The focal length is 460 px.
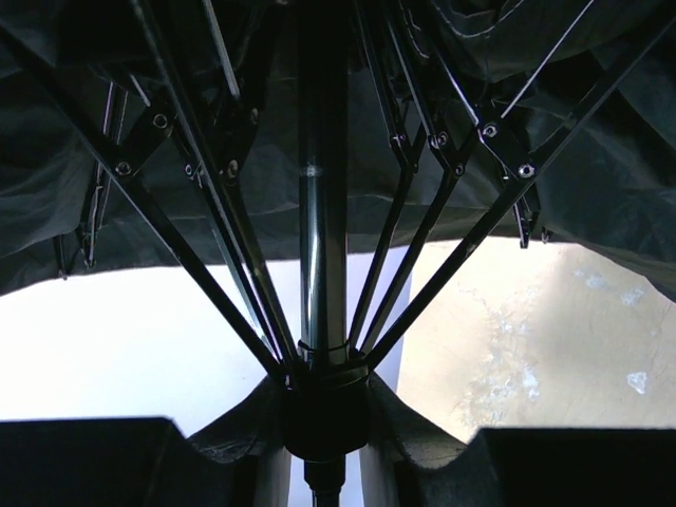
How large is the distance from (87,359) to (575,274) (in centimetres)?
53.5

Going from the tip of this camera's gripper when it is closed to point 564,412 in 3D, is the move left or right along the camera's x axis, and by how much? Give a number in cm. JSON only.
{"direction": "right", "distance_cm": 21.5}

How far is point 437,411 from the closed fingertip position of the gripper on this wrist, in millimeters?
488

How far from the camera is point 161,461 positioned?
38 millimetres

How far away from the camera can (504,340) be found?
50.4 centimetres

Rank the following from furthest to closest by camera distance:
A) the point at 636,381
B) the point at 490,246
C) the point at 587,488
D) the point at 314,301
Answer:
1. the point at 490,246
2. the point at 636,381
3. the point at 314,301
4. the point at 587,488

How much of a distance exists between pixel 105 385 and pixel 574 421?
50.5 cm

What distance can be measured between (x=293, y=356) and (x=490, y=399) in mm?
458

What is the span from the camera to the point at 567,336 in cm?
43.4

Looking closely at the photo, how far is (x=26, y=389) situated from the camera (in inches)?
19.81

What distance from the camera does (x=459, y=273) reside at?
58.3 centimetres

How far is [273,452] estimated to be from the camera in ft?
0.287

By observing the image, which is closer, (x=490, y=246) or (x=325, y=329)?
(x=325, y=329)

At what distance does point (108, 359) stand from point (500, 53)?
55.5cm

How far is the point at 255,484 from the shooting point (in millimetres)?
68

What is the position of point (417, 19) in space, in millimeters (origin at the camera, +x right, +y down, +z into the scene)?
(18, -53, 103)

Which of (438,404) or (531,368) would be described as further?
(438,404)

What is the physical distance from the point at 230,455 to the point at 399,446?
28 millimetres

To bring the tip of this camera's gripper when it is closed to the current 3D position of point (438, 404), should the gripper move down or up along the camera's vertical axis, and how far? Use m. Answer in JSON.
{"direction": "down", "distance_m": 0.156}

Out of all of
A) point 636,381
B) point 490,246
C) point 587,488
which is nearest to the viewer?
point 587,488

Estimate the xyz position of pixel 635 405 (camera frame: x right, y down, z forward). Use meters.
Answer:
(0.242, 0.123, 0.370)

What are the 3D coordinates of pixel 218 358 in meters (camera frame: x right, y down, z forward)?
(-0.155, 0.136, 0.588)

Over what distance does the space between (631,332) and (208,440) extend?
404 millimetres

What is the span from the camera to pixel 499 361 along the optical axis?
0.506 metres

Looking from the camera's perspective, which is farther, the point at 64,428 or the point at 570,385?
the point at 570,385

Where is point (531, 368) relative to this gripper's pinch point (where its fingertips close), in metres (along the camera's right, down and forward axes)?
(0.201, 0.079, 0.321)

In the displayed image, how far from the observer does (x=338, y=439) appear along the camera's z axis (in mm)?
115
